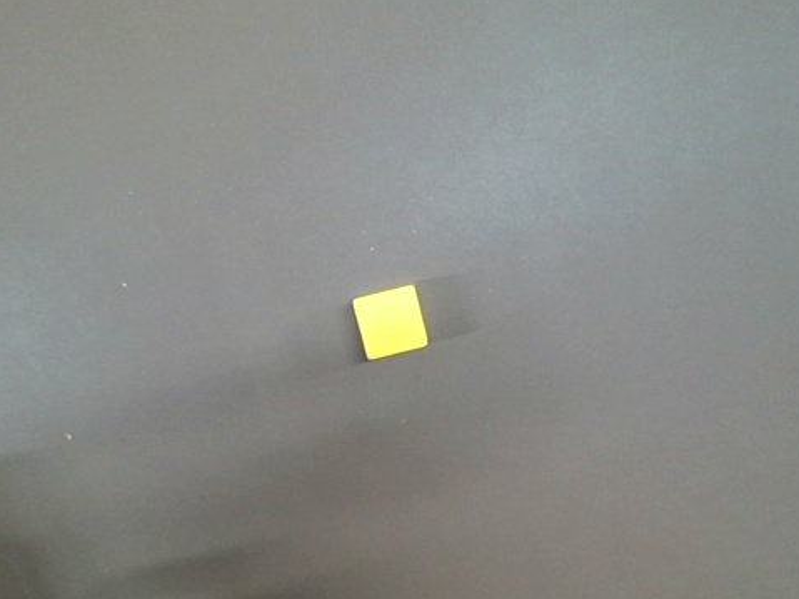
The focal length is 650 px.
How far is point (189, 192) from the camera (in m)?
0.536
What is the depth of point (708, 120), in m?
0.508
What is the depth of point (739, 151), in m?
0.512
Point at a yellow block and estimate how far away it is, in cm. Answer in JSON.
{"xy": [389, 316], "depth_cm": 51.1}
